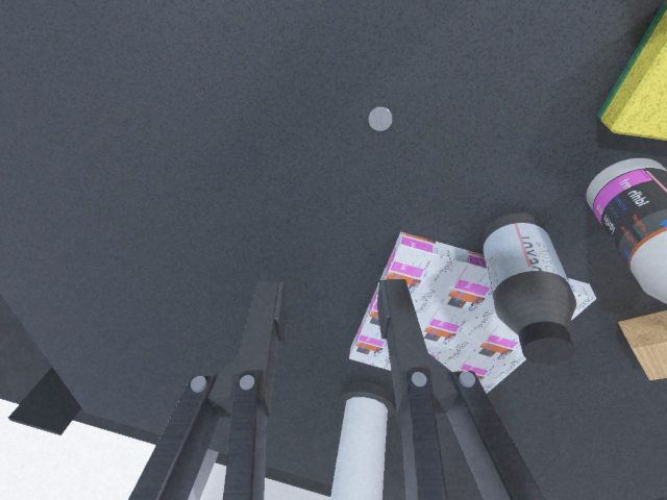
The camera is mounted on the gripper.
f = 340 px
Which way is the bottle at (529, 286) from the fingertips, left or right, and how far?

13.7 centimetres right.

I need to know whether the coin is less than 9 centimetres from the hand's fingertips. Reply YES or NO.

NO.

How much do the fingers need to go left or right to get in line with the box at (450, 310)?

12.7 centimetres right.

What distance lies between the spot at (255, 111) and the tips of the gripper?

20.0 centimetres.

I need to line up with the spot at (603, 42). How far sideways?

16.9 centimetres right.

